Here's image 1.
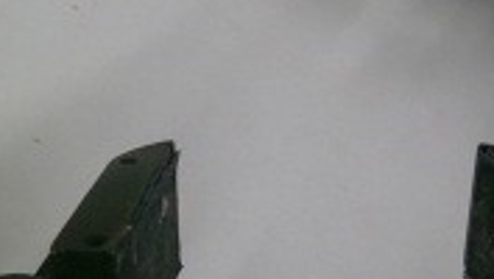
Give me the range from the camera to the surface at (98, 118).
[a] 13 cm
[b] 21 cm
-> b
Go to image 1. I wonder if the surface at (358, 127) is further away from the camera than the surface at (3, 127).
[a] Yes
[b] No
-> a
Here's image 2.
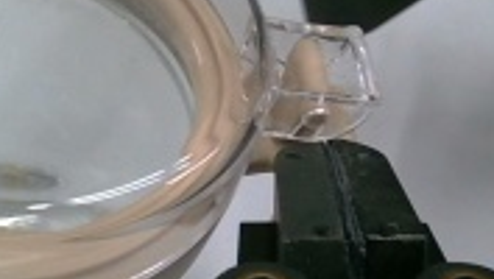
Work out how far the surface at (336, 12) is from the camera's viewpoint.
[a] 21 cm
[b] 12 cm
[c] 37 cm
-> b
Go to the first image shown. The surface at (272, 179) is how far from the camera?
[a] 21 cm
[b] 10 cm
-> a
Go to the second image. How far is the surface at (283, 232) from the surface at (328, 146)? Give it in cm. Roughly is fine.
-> 3 cm.
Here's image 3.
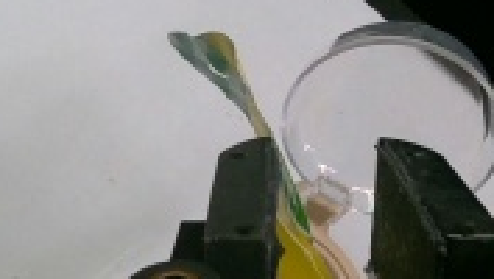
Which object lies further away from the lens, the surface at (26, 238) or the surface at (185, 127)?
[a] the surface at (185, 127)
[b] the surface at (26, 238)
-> a
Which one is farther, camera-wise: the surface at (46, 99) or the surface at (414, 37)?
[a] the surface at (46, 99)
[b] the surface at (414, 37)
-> a
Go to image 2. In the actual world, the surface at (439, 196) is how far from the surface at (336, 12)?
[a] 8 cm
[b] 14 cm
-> b
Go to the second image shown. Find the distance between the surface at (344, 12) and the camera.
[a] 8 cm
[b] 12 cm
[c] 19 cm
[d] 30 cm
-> b
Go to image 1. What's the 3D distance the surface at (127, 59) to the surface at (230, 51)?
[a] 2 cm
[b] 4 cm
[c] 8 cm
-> b
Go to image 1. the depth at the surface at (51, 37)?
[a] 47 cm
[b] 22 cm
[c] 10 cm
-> b
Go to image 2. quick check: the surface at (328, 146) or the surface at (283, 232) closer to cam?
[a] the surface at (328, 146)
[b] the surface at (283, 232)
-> b
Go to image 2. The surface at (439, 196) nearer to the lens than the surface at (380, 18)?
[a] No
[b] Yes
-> a
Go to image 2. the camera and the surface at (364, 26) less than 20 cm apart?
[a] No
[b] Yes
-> b
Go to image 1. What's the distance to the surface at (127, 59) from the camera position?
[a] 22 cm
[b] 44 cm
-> a
